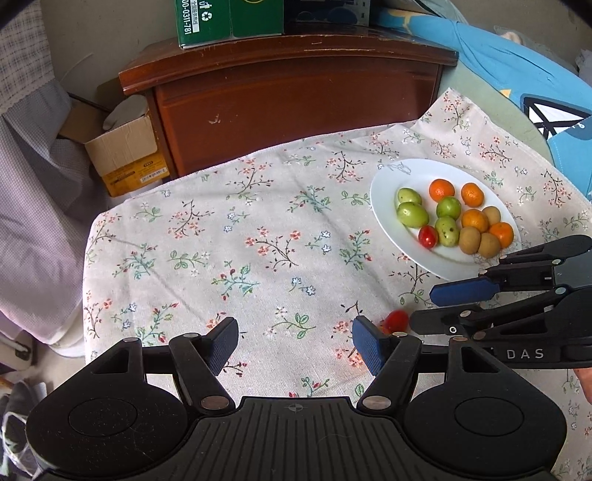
please estimate depth for the surface at (88, 127)
Measure in mm. Just the number. 382
Looking at this photo, is the wooden cabinet at (296, 96) farther from the camera than the tomato at (397, 320)? Reply YES or NO. YES
In this image, is the surface at (146, 62) over 400 millimeters away from the camera? Reply YES or NO. NO
Is the surface at (450, 311) less than 100 millimeters out from the lens? Reply YES or NO. NO
